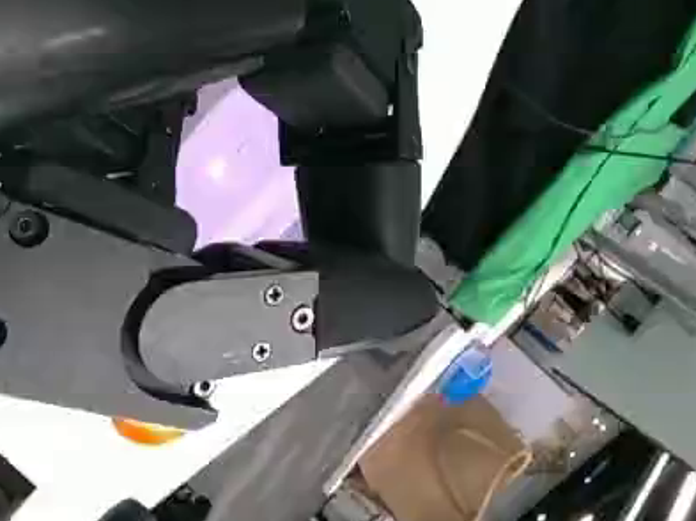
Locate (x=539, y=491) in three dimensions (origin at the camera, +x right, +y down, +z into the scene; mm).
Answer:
(1193, 1450, 4487)

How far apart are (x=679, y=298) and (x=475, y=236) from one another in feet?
2.218

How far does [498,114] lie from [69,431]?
61.5cm

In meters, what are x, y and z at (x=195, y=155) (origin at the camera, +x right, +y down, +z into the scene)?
(-0.076, -0.053, 0.343)

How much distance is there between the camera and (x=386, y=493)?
143.2cm

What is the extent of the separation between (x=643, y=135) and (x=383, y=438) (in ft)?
2.656

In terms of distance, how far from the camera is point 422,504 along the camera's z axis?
1.403 meters

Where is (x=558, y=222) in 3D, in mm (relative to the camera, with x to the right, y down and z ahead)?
(266, -49, 896)

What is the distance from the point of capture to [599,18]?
724 millimetres

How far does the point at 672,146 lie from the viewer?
121.6 cm

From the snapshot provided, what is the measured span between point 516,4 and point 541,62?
0.243 m

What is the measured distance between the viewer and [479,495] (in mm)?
1367

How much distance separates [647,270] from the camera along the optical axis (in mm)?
1452

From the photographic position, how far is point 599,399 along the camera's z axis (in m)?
1.261

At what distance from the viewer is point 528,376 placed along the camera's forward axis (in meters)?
4.458

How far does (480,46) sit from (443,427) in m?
1.006

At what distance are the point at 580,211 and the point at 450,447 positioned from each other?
62.3 cm

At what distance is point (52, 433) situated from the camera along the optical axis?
440 mm
